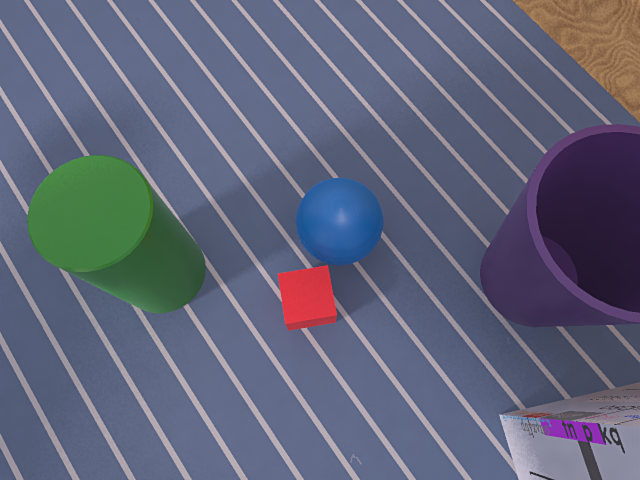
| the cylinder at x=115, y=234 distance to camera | 16 cm |
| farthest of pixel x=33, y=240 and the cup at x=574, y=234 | the cup at x=574, y=234 |
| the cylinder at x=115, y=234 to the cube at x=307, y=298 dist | 9 cm |
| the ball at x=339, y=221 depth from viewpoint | 21 cm |
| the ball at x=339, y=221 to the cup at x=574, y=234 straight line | 11 cm |
